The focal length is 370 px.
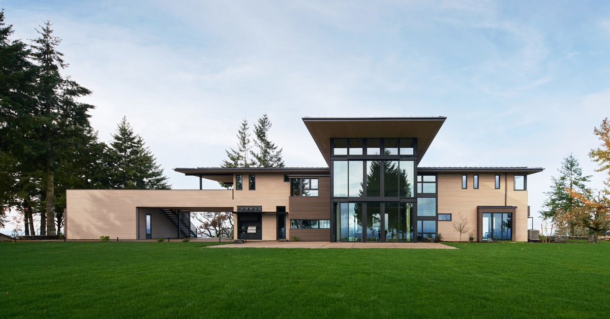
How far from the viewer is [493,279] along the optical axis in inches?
398

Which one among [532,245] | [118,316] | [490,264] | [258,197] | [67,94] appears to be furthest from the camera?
[67,94]

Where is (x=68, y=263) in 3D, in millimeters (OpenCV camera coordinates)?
(-8665, 3833, 13586)

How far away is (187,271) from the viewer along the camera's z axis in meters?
11.6

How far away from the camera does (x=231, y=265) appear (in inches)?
516

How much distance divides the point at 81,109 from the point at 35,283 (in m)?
32.5

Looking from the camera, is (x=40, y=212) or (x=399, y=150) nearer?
(x=399, y=150)

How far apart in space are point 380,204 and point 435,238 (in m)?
6.57

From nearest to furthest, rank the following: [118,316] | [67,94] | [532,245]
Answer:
[118,316]
[532,245]
[67,94]

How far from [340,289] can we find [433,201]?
76.5ft

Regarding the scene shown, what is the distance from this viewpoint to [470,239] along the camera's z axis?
29469 millimetres

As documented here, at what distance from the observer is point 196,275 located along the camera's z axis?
35.3 feet

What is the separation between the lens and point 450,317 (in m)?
6.42

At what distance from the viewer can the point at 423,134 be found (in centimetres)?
2530

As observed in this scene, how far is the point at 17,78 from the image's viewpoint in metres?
27.1

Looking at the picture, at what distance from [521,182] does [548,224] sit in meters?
3.71

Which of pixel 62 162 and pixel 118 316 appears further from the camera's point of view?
pixel 62 162

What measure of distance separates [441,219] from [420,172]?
14.1 feet

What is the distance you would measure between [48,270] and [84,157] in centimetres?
2945

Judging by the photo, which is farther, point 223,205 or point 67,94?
point 67,94

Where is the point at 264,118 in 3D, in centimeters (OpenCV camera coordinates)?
(-660, -676, 6044)

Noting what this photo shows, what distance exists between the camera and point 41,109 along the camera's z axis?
1369 inches

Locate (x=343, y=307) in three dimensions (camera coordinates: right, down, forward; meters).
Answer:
(0.74, 2.85, 7.14)
